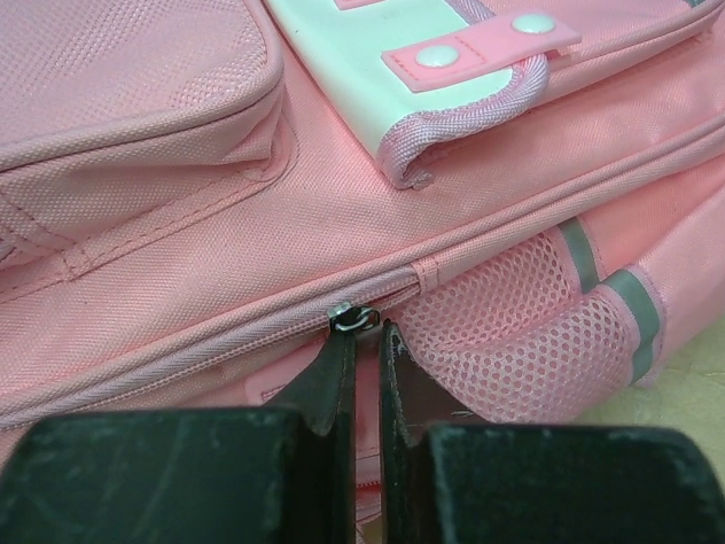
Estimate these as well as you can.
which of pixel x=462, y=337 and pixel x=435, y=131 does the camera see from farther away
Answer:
Pixel x=462, y=337
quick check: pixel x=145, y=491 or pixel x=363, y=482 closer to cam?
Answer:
Pixel x=145, y=491
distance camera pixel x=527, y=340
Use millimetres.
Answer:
~146 millimetres
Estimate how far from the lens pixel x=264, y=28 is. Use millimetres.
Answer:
~140 millimetres
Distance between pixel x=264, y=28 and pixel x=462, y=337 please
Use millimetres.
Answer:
~116 millimetres
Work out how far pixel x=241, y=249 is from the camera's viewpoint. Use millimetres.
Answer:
~132 millimetres
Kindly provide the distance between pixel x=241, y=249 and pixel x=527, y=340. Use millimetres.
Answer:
~95 millimetres
